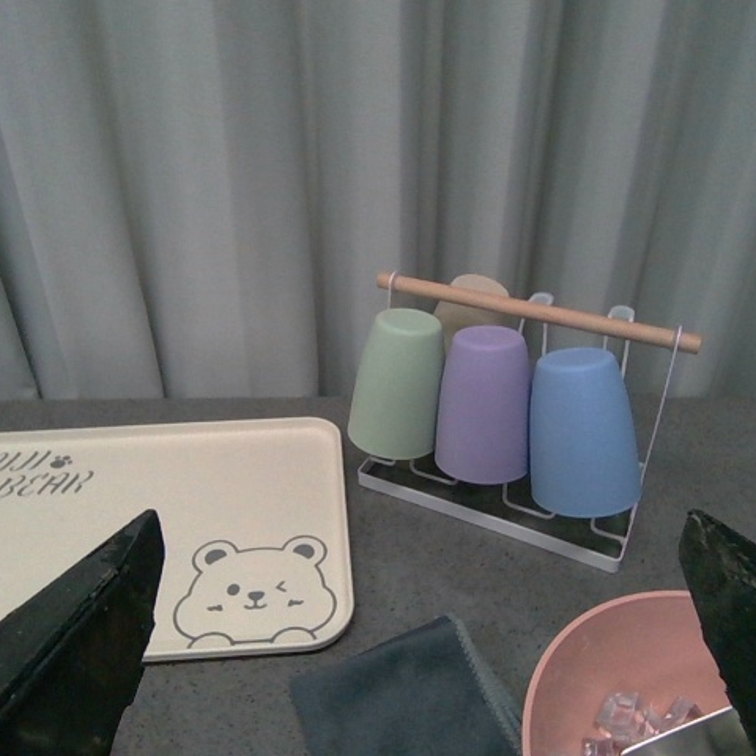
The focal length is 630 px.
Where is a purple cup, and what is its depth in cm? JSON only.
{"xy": [481, 441], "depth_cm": 45.8}
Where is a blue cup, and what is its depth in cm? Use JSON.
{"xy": [583, 441], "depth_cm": 41.9}
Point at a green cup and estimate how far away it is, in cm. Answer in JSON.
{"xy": [394, 405], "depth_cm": 48.5}
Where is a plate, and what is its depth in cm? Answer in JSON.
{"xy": [13, 507], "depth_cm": 54.5}
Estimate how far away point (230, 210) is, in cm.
58.4
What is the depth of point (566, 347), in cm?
49.8
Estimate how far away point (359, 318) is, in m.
0.67
